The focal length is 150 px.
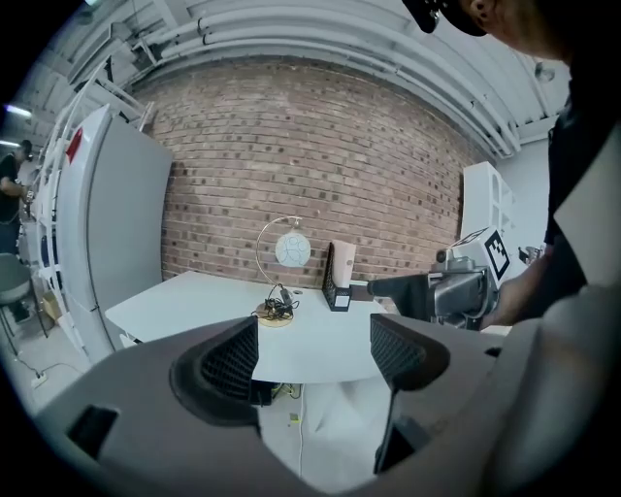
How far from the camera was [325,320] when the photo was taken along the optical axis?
0.578 m

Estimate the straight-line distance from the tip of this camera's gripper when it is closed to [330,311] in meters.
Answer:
0.615

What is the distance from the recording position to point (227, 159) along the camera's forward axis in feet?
2.426

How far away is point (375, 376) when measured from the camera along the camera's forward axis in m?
0.319

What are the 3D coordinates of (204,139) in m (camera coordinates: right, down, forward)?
(-0.703, -0.703, 0.694)

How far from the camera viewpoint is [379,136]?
81.4cm

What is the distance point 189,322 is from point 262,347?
0.282m

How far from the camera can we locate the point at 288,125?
0.748m

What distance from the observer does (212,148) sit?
71.4cm

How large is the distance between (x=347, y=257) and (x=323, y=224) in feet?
0.976

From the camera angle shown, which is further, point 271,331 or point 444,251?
point 271,331

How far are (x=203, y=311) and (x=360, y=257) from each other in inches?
34.75

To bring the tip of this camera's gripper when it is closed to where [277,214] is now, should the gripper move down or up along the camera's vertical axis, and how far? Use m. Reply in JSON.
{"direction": "up", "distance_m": 0.244}

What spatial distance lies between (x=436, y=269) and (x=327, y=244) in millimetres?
705

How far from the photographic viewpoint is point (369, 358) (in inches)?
15.10

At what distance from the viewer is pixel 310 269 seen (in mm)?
887

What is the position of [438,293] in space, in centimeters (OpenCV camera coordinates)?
(10.4, 3.9, 9.6)

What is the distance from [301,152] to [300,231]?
47.6 centimetres

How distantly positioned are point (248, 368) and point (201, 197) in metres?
1.016

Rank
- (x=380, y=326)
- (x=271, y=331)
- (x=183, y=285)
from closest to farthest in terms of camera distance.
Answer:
(x=380, y=326)
(x=271, y=331)
(x=183, y=285)

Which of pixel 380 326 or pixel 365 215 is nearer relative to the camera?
pixel 380 326

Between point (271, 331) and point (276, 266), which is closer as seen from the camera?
point (271, 331)

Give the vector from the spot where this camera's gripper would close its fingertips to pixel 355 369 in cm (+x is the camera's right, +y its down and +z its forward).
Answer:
(11.8, 30.2, 23.3)

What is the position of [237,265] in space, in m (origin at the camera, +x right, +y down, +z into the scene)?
(-0.458, 0.113, 0.833)

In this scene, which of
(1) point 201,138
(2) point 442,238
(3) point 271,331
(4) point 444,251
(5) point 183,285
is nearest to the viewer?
(4) point 444,251

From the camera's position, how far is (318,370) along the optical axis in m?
0.334

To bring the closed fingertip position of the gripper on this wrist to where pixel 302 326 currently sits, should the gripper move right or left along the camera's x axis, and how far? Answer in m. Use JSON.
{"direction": "left", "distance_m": 0.047}
